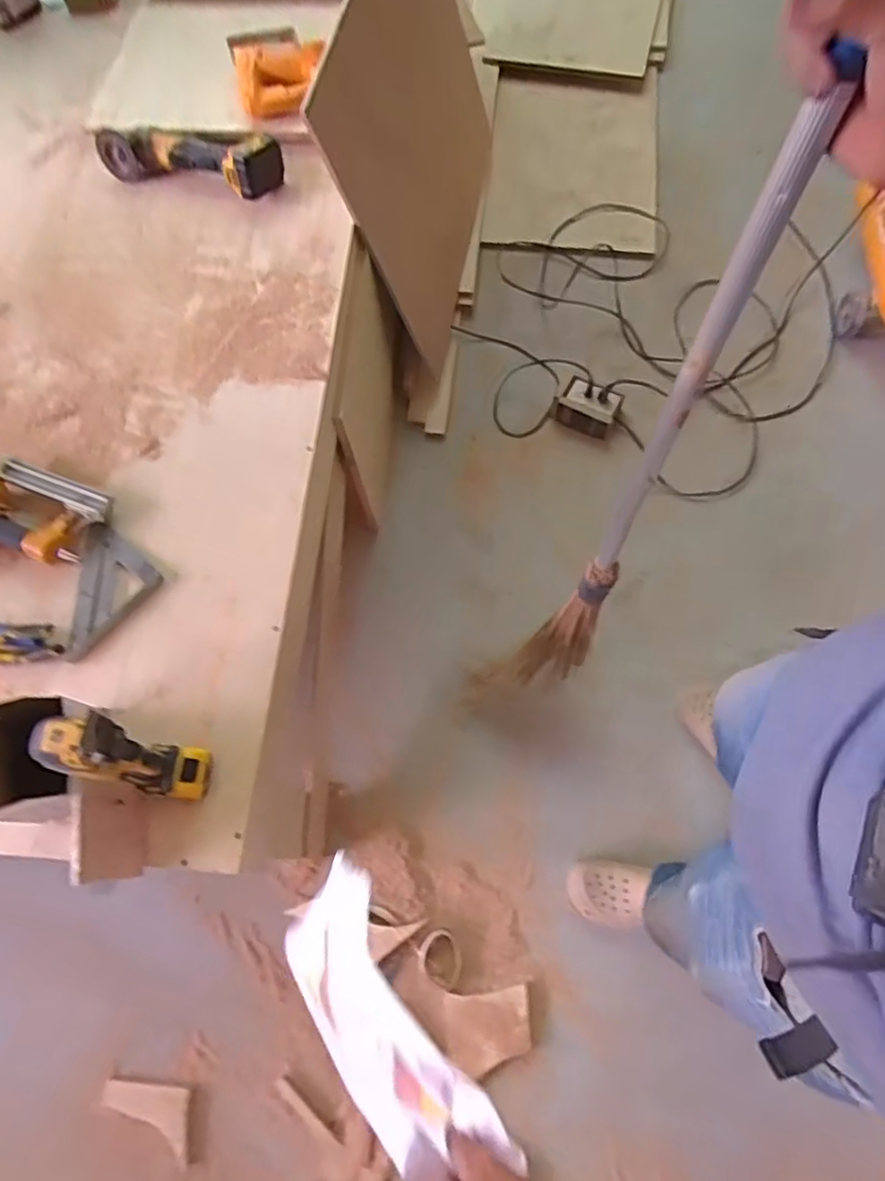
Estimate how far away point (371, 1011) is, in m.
0.591
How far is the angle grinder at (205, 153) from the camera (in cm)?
127.5
